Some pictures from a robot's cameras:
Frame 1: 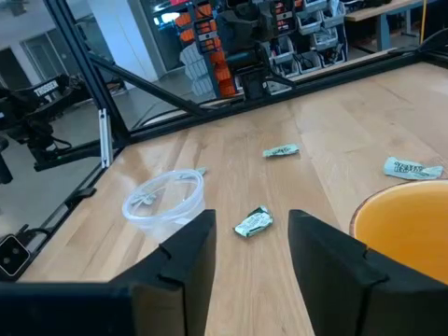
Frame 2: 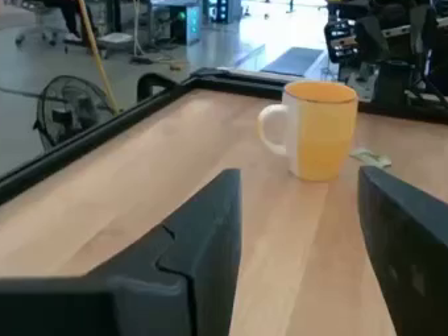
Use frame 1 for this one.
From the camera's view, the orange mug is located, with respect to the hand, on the right.
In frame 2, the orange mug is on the right.
